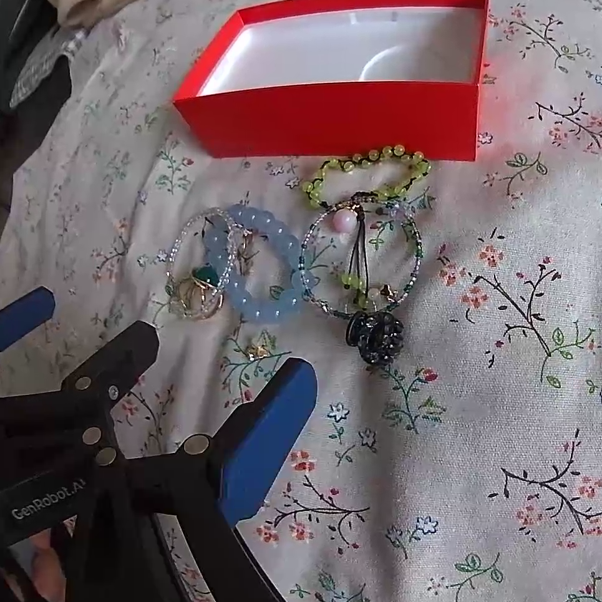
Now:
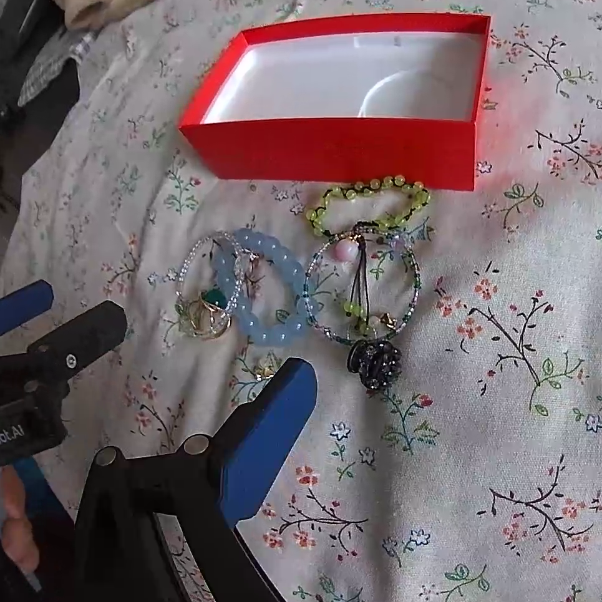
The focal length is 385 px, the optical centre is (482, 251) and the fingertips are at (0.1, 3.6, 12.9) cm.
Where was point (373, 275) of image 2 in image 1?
[372, 246]
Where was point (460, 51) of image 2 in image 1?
[458, 26]
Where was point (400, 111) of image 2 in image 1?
[400, 77]
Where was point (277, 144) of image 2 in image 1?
[274, 115]
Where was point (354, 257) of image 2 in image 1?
[352, 228]
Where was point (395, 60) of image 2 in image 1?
[393, 35]
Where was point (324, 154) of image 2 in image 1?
[321, 126]
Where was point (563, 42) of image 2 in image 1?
[560, 21]
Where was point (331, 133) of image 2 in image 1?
[328, 101]
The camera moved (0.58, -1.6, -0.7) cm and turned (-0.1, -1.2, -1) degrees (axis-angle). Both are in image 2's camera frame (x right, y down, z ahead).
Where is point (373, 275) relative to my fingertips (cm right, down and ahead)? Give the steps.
Same point in image 1: (372, 246)
Lens distortion: small
Corrected for the turn = (372, 246) rotated by (0.1, 1.2, 1) degrees = (381, 244)
Shift in y = 244 - 275 = -31 px
Pixels from centre = 244 - 251 = -7 px
Depth = (focal length * move down - pixels from centre * move ahead) / shift = (385 * (-1.6) - (-7) * (-0.7)) / (-31) = (-616 - 4.9) / (-31) = -620.9 / (-31) = 20.0 cm
Right of the camera ≈ -5.9 cm
Down from the camera ≈ 1.3 cm
From the fingertips = (right, down, depth) - fingertips = (-5.9, 1.3, 20.0) - (0.1, 3.6, 12.9) = (-6.0, -2.3, 7.1) cm
Between the fingers? no
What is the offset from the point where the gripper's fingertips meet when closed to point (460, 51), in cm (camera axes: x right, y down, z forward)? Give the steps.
Same point in image 1: (458, 26)
Lens distortion: too large to triangulate
Estimated depth ≈ 20.7 cm
Right of the camera ≈ -1.3 cm
Down from the camera ≈ -11.9 cm
From the fingertips = (right, down, depth) - fingertips = (-1.3, -11.9, 20.7) - (0.1, 3.6, 12.9) = (-1.4, -15.5, 7.8) cm
Between the fingers? no
